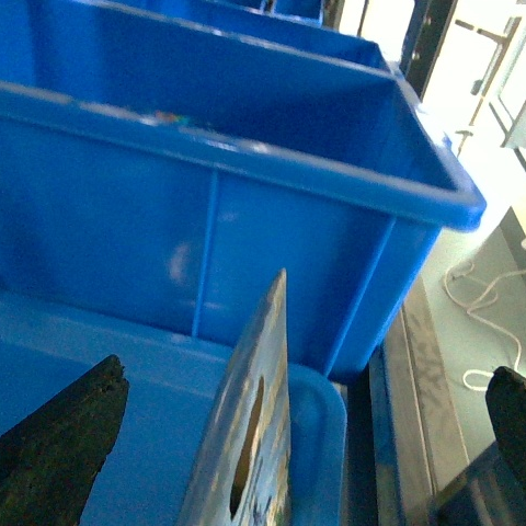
Am I, at my fingertips, closer than 0.23 m to the large blue bin seen at [209, 203]? Return a boolean. True
